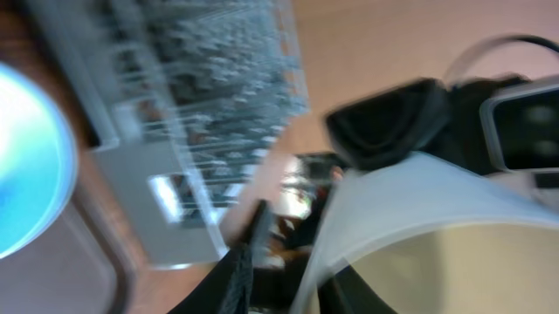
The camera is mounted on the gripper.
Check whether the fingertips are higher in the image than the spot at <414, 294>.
yes

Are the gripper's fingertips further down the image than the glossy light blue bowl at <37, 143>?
yes

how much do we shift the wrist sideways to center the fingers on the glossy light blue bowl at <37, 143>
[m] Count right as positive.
-0.172

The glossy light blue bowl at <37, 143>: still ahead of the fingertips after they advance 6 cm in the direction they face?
yes

